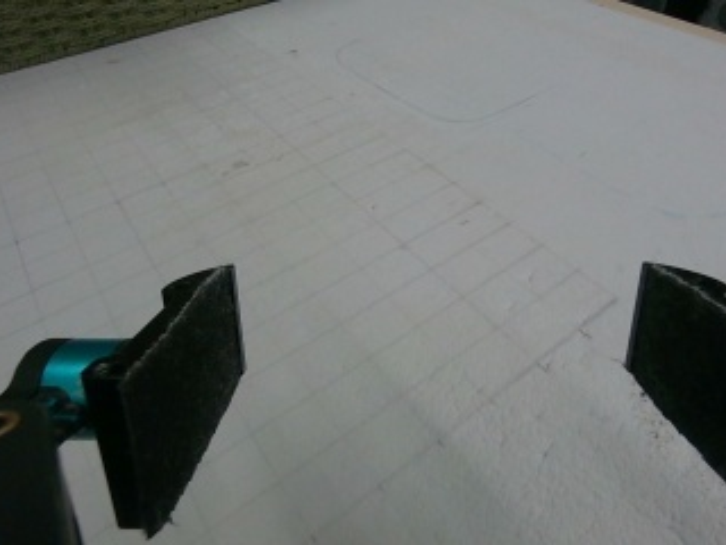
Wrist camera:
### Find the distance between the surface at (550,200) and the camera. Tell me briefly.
23.8cm from the camera.

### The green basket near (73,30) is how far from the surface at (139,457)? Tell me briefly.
My estimate is 41.7cm.

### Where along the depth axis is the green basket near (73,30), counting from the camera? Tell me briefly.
Roughly 37.6cm.

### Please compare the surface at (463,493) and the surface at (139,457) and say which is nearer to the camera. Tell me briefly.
It looks like the surface at (139,457) is nearer.

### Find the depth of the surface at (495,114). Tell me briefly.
29.5cm or so.

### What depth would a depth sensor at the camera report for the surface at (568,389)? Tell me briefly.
The surface at (568,389) sits about 16.9cm away.

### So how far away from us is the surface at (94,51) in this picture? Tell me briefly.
It's 39.1cm away.

